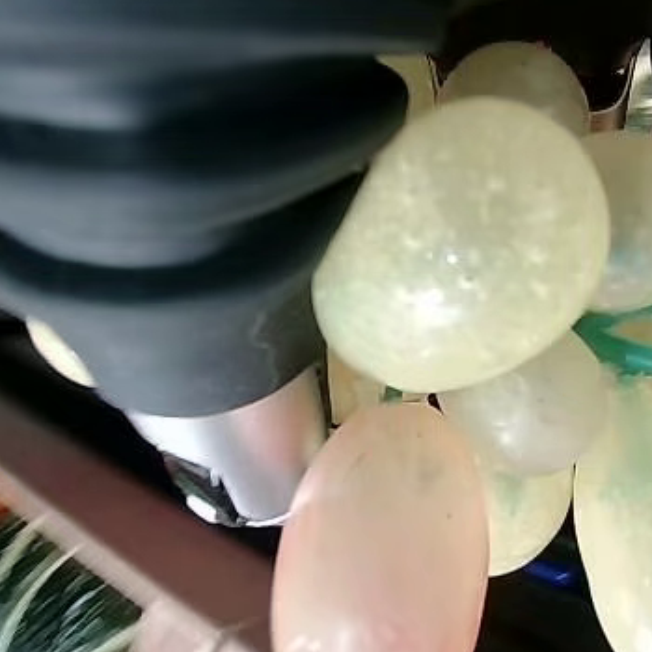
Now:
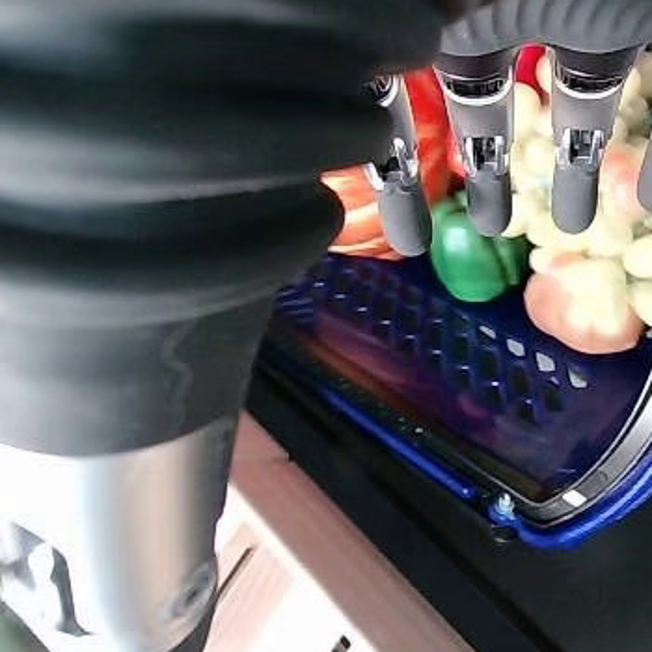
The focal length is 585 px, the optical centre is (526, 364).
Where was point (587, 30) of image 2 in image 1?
moved
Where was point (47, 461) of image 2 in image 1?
on the gripper
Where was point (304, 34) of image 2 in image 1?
on the gripper
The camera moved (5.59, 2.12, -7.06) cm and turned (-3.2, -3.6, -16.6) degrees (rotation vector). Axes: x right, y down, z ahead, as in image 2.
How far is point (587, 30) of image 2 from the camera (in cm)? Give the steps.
In image 1: it moved, so can't triangulate
Depth: about 8.7 cm
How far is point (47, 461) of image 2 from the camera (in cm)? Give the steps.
In image 1: it moves with the camera, so can't triangulate
Depth: about 5.7 cm
